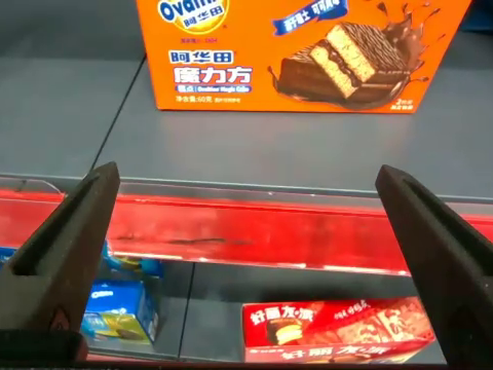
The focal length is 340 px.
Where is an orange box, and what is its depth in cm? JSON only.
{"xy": [291, 56], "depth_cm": 20.1}
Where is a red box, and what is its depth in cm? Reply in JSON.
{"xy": [358, 330], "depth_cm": 49.6}
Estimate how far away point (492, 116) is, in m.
0.225
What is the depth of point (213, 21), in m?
0.187
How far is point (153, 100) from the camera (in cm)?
24.6
